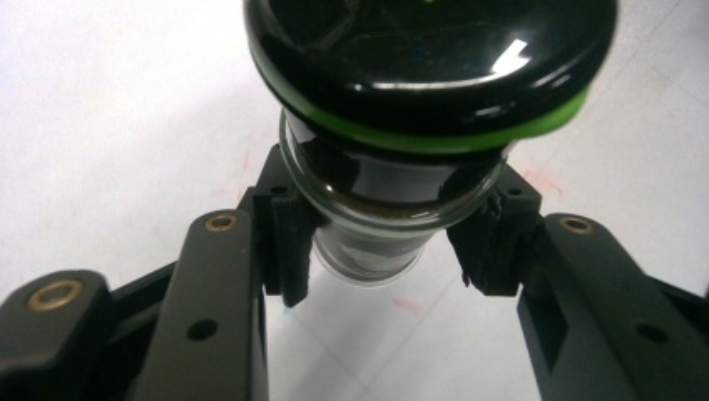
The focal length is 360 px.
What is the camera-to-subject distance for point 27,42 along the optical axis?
0.677ft

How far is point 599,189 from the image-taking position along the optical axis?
0.717ft

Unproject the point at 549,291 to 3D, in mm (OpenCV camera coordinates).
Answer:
(39, 18, 72)

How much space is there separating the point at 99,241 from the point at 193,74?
107 mm

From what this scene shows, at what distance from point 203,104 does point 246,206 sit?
14.5 cm

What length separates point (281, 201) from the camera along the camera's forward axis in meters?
0.079

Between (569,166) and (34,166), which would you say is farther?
(569,166)

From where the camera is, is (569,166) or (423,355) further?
(569,166)

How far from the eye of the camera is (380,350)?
166mm

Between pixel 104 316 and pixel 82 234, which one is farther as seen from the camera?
pixel 82 234

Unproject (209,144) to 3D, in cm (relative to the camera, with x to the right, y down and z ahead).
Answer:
(-7.9, -3.1, 19.7)

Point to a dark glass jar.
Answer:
[393, 208]

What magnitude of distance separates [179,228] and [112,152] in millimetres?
57

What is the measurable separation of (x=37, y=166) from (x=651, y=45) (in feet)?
1.354

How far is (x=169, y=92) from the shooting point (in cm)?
20.6

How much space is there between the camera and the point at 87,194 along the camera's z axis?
0.582 feet

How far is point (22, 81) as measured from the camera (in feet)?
0.644

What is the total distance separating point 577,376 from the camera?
0.187 ft
